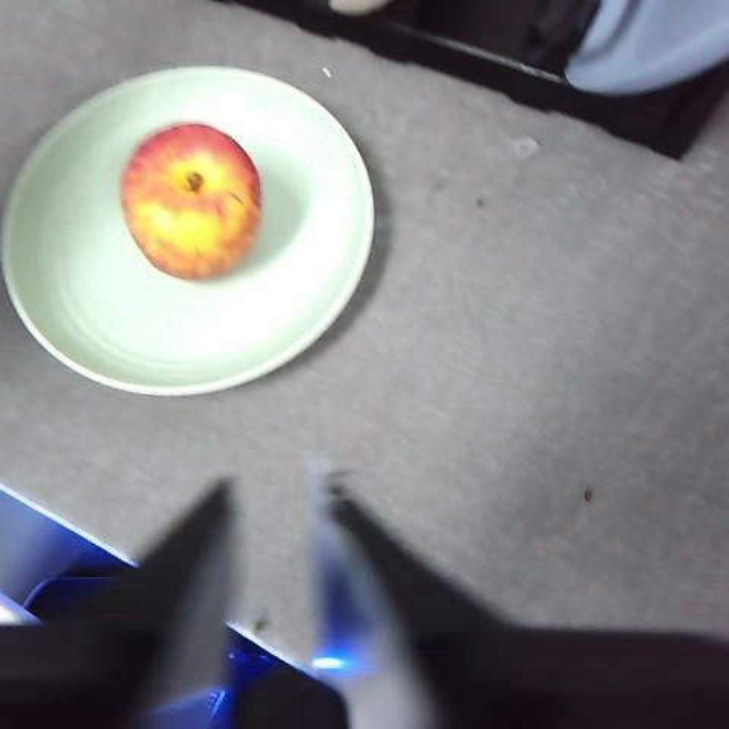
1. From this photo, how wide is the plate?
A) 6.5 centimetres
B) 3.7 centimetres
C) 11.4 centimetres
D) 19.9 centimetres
D
